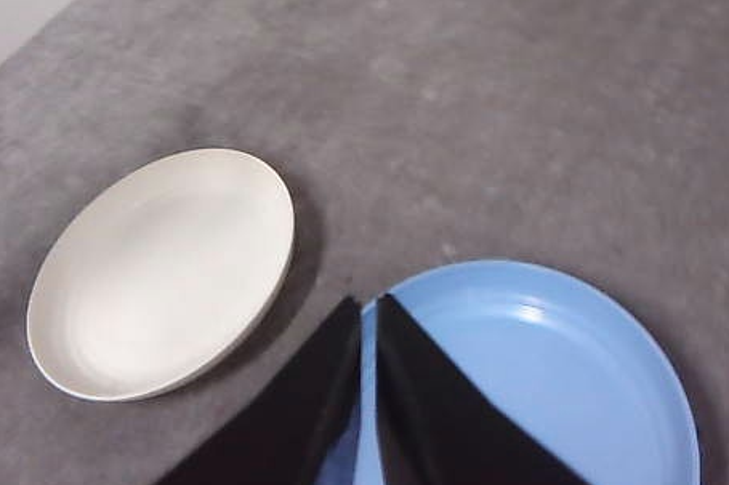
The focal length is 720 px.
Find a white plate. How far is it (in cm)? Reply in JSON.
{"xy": [162, 272], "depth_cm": 51.8}
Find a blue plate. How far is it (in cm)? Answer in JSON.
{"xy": [545, 405], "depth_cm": 37.2}
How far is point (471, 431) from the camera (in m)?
0.079
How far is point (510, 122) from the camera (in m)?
0.507
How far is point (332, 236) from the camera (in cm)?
49.4
